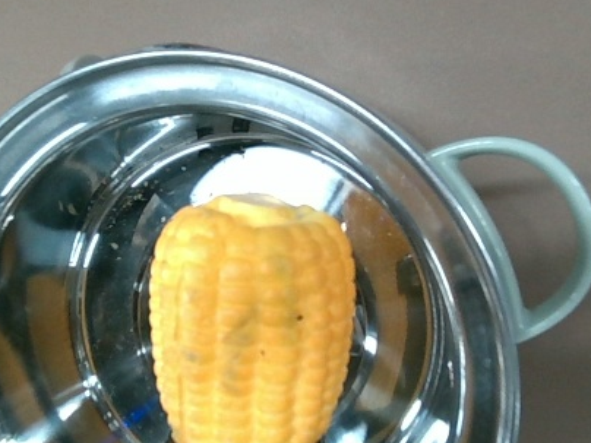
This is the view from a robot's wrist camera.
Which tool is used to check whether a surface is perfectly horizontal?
A spirit level

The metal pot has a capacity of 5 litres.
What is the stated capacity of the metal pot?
5 litres

Quick one: the yellow-orange corn cob located at [249, 351] or the spot at [408, 202], which is farther out from the camera? Answer in JSON.
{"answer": "spot at [408, 202]"}

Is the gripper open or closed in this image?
The gripper is not visible in the image, so its state cannot be determined.

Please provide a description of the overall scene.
A shiny metal pot with a pale green handle rests on a brownish surface. Inside it is a piece of yellow-orange corn with a few small dark marks, and the pot's interior shows bright reflections.

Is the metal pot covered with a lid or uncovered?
The metal pot is uncovered.

